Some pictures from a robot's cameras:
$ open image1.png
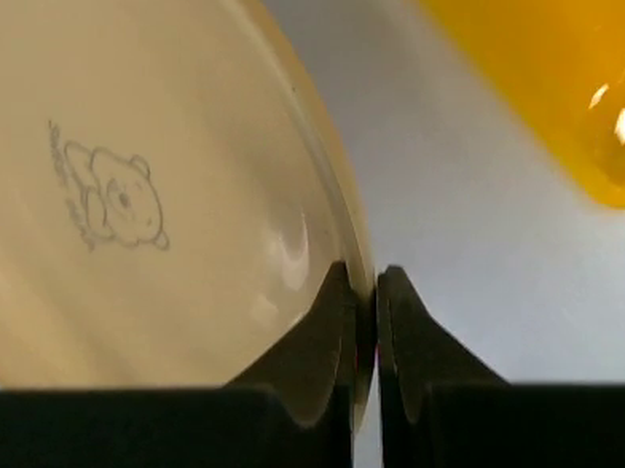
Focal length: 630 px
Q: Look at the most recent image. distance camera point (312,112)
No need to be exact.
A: 13cm
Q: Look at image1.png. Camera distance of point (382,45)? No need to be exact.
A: 33cm
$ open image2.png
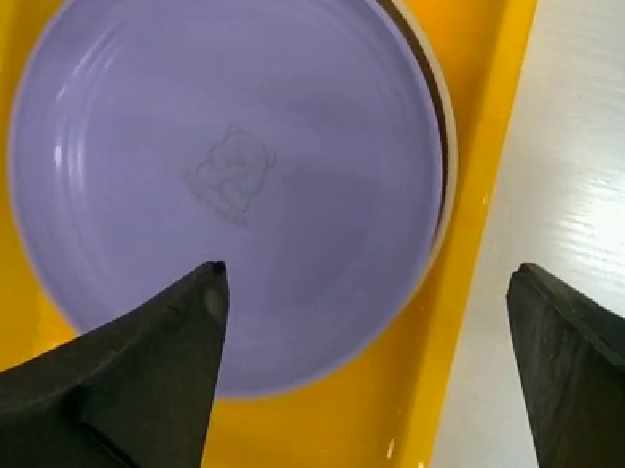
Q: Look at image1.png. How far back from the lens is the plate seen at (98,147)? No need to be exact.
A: 18cm
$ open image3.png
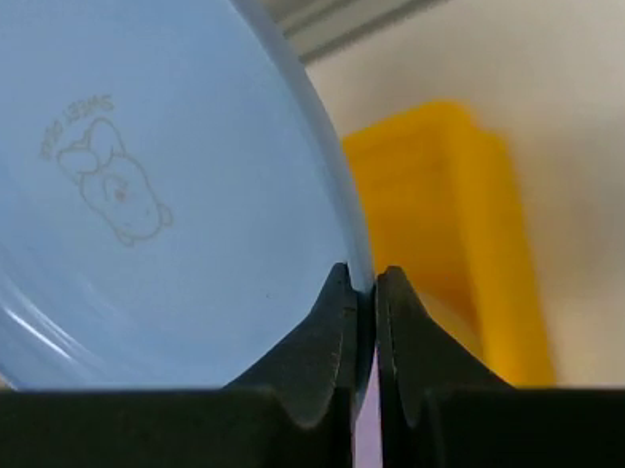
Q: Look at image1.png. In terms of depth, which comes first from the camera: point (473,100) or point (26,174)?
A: Point (26,174)
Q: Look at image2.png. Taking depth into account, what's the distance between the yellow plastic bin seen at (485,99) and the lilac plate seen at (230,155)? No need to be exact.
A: 11cm
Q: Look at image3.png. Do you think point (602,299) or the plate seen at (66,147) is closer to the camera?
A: The plate seen at (66,147)
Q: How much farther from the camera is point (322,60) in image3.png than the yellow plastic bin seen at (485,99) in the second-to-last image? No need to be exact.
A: 22cm
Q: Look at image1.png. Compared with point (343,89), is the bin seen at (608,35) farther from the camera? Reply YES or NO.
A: NO
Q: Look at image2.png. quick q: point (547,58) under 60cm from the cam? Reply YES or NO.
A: YES
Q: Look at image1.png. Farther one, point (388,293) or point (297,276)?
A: Point (297,276)
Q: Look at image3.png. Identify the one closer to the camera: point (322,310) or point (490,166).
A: Point (322,310)
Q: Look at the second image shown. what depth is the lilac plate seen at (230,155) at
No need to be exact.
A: 27cm
